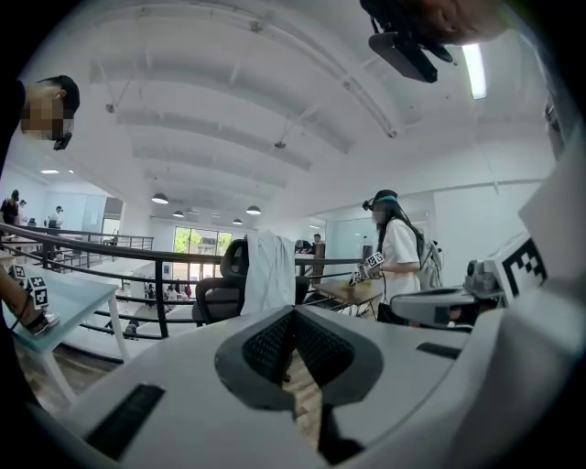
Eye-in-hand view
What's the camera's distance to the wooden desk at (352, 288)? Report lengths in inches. 58.6 in
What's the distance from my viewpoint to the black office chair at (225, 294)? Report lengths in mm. 469 mm
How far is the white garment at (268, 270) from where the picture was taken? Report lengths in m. 0.409 m
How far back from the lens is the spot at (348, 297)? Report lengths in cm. 115.9 cm
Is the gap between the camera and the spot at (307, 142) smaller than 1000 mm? no
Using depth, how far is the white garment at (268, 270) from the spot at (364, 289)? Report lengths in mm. 1387 mm
